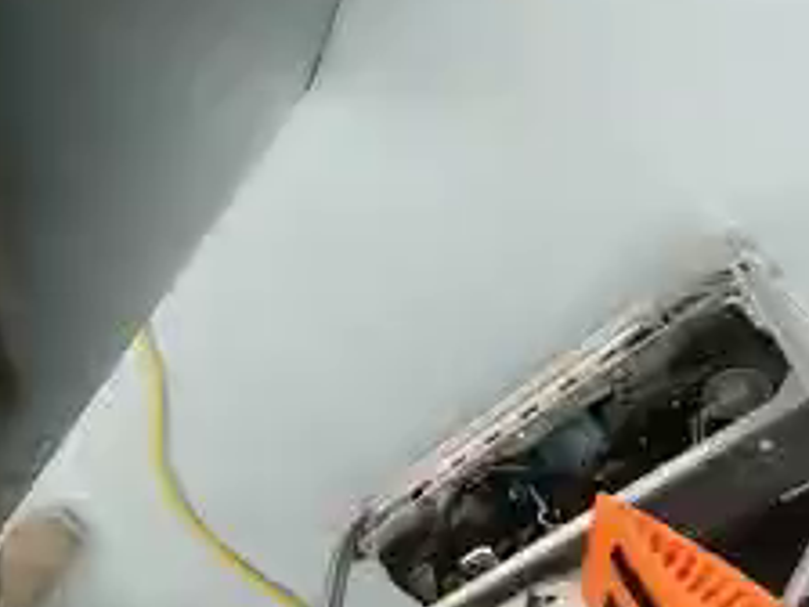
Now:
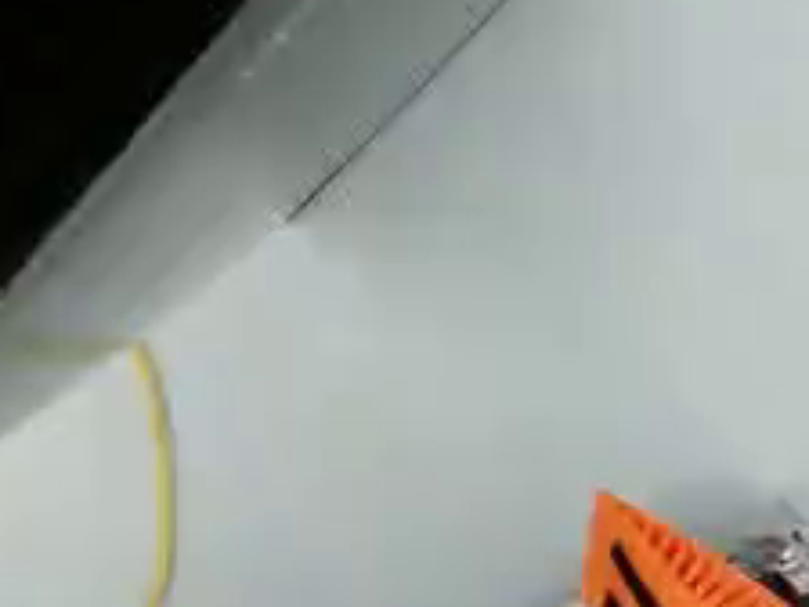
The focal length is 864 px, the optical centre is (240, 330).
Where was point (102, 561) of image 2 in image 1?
[102, 404]
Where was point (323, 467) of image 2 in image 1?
[285, 281]
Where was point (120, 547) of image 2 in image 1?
[115, 388]
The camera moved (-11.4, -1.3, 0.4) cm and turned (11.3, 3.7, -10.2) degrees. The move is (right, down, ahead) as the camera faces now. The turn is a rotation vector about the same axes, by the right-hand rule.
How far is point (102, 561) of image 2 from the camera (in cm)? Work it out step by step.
In image 1: (102, 404)
Lens distortion: small
Corrected for the turn = (102, 404) rotated by (-11.3, -3.7, 10.2) degrees = (11, 550)
Parallax in x = 11 - 102 = -91 px
Pixels from centre = 11 - 240 = -229 px
Depth = (focal length * move right - pixels from centre * move ahead) / parallax = (864 * (-11.4) - (-229) * 0.4) / (-91) = (-9849.6 - (-91.6)) / (-91) = -9758 / (-91) = 107.2 cm
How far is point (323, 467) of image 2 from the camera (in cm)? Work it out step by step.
In image 1: (285, 281)
Lens distortion: small
Corrected for the turn = (285, 281) rotated by (-11.3, -3.7, 10.2) degrees = (222, 455)
Parallax in x = 222 - 323 = -101 px
Pixels from centre = 222 - 240 = -18 px
Depth = (focal length * move right - pixels from centre * move ahead) / parallax = (864 * (-11.4) - (-18) * 0.4) / (-101) = (-9849.6 - (-7.2)) / (-101) = -9842.4 / (-101) = 97.4 cm
